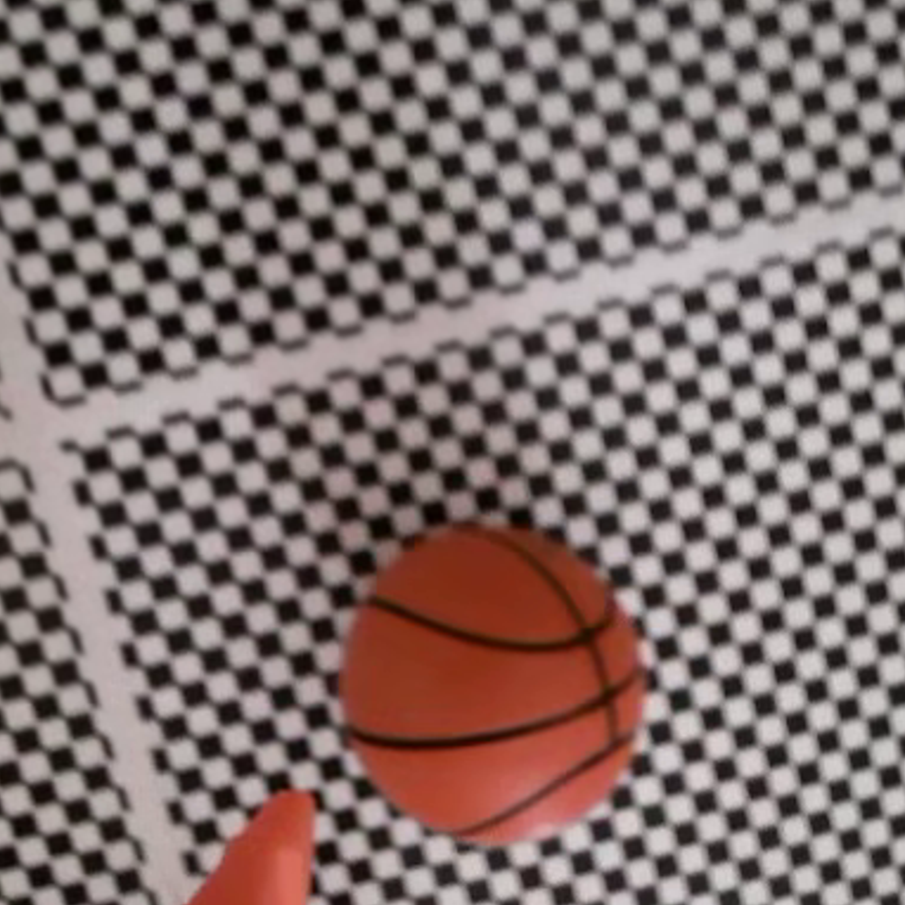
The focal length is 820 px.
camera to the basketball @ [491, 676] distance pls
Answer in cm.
about 15.7 cm
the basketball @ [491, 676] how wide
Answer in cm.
about 5.8 cm
